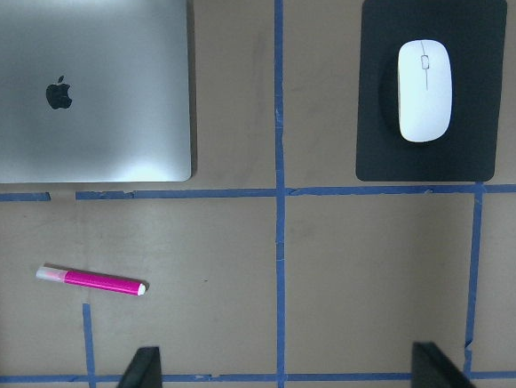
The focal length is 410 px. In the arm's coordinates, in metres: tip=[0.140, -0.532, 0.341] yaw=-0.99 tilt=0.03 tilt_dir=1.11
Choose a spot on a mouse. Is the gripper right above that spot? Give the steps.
Mouse: at (424, 89)
Going straight down, the gripper lands at: (270, 233)
Gap right in the image ~ 0.169 m
Gap up in the image ~ 0.158 m
Image right, in the arm's axes = (cos(yaw), sin(yaw)) = (cos(-0.99), sin(-0.99)) = (0.549, -0.836)
Image up, in the arm's axes = (-sin(yaw), cos(yaw)) = (0.836, 0.549)
Move = gap right * image right + gap up * image up = 0.169 * (0.549, -0.836) + 0.158 * (0.836, 0.549) = (0.225, -0.055) m
New position = tip + move = (0.140, -0.532) + (0.225, -0.055) = (0.365, -0.587) m
Distance to move = sqrt(0.225**2 + (-0.055)**2) = 0.232 m
Lined up (within 0.02 m)? 0.232 >= 0.02, so no
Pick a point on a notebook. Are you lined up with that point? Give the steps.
Notebook: at (83, 89)
Going straight down, the gripper lands at: (270, 233)
Gap right in the image ~ -0.211 m
Gap up in the image ~ 0.172 m
Image right, in the arm's axes = (cos(yaw), sin(yaw)) = (cos(-0.99), sin(-0.99)) = (0.549, -0.836)
Image up, in the arm's axes = (-sin(yaw), cos(yaw)) = (0.836, 0.549)
Move = gap right * image right + gap up * image up = -0.211 * (0.549, -0.836) + 0.172 * (0.836, 0.549) = (0.028, 0.271) m
New position = tip + move = (0.140, -0.532) + (0.028, 0.271) = (0.168, -0.261) m
Distance to move = sqrt(0.028**2 + 0.271**2) = 0.272 m
Lined up (within 0.02 m)? 0.272 >= 0.02, so no
